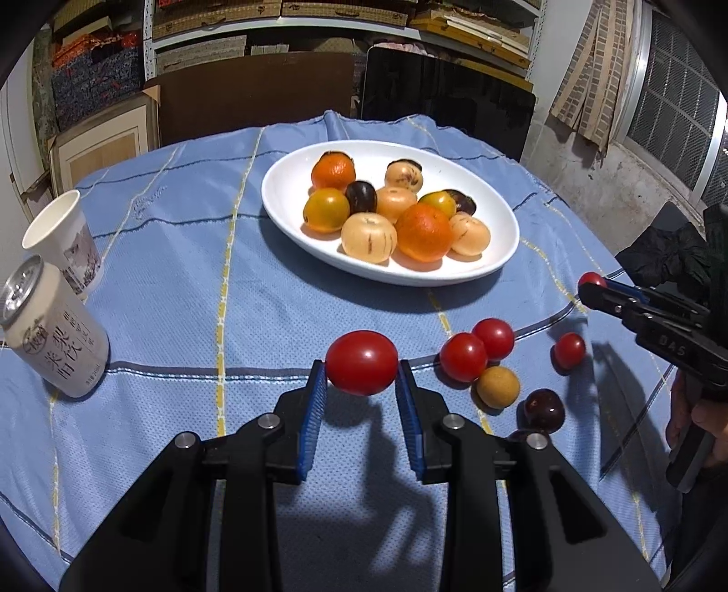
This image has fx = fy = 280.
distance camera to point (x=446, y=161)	13in
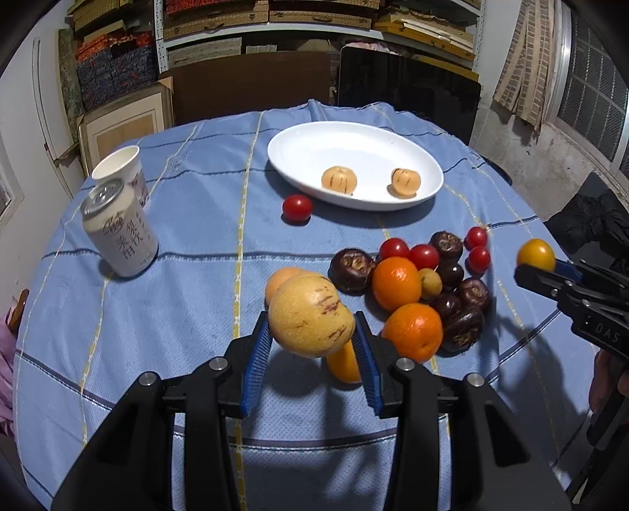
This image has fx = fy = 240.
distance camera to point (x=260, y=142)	16in
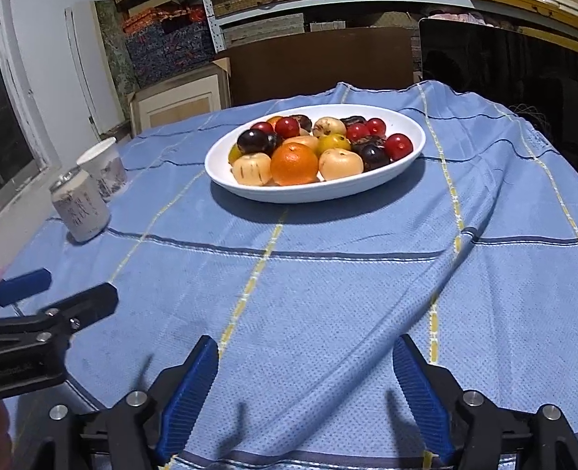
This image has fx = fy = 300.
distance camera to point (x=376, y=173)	9in
